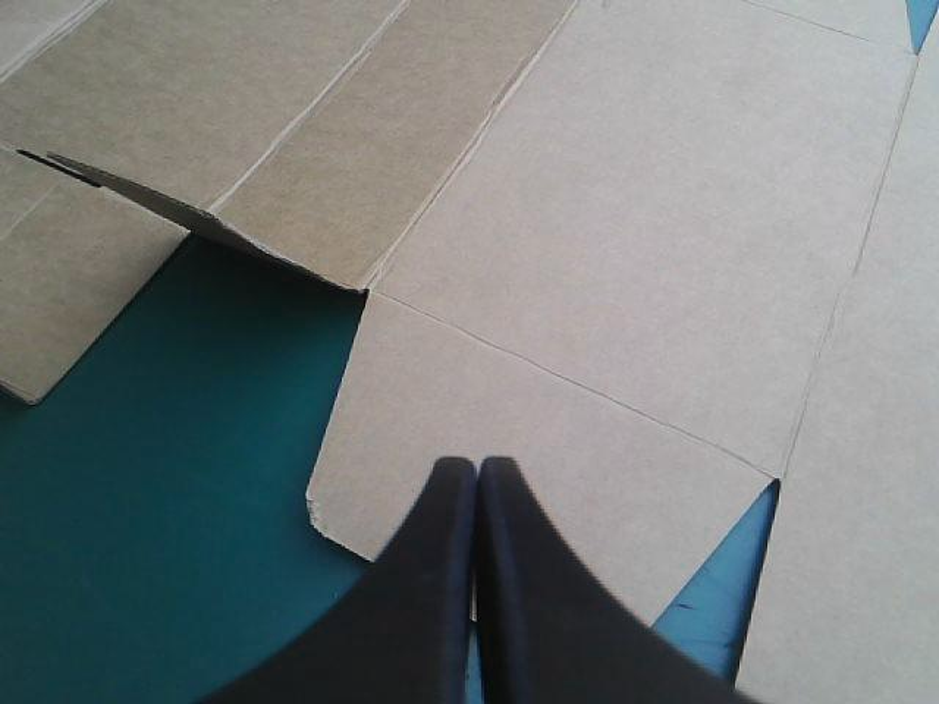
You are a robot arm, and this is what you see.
Input: How far forward is the box located at column 631, row 220, measured from the fingertips along where the gripper points? No need to be exact.
Output: 0.23 m
Input: Looking at the image, how far left or right of the fingertips is the box located at column 631, row 220? No need to be exact.
Output: 0.07 m right
